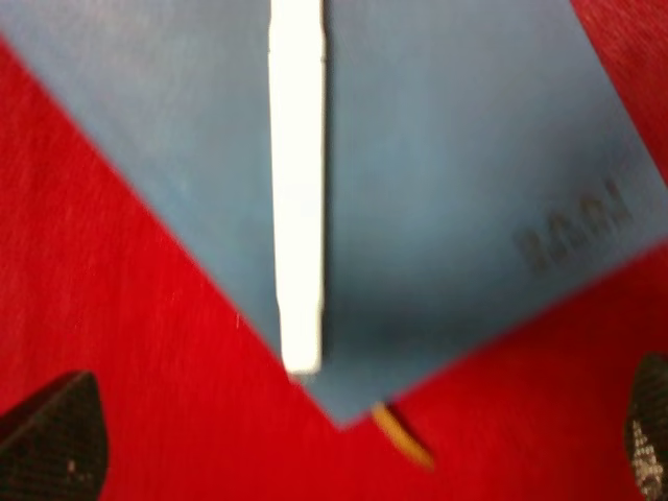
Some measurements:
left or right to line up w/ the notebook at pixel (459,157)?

Right

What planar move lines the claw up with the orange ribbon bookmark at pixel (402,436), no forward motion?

Right: 2 centimetres, down: 10 centimetres

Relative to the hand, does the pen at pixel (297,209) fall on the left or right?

Left

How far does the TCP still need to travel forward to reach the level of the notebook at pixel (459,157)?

12 centimetres

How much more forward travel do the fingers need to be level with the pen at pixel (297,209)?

10 centimetres

